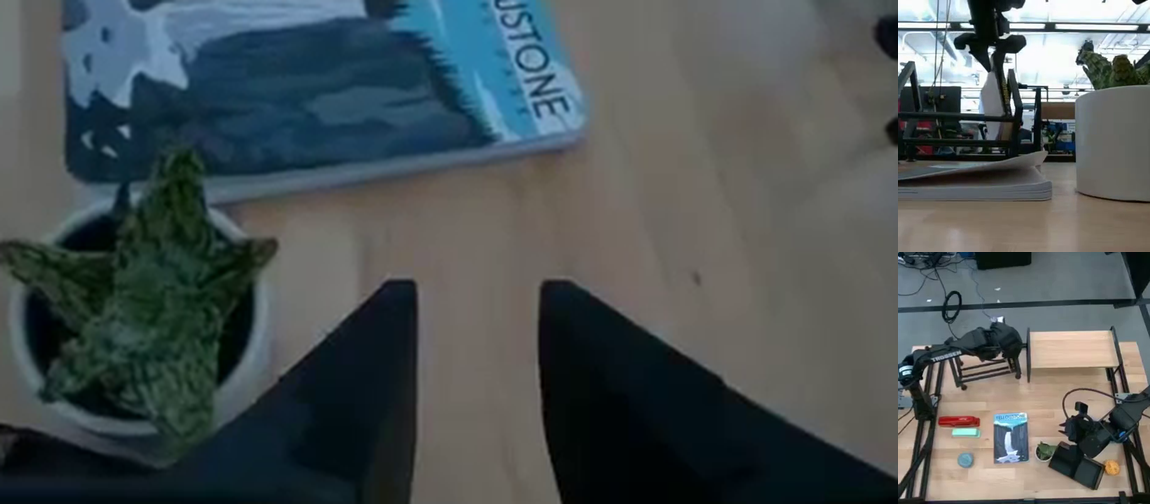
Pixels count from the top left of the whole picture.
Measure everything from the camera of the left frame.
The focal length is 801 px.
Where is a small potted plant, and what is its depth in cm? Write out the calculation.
Position in the image: (141, 315)
Edges: (27, 383), (273, 253)
Size in pixels = √((273 − 27)² + (383 − 253)²) = 278 px
Physical size ≈ 7.7 cm
Depth = focal length × physical size ÷ size in pixels = 801 × 7.7 ÷ 278 = 22.2 cm
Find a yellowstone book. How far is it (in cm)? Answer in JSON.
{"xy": [309, 31], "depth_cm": 36.7}
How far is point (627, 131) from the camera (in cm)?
36.2
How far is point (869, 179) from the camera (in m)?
0.364
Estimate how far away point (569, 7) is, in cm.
39.1
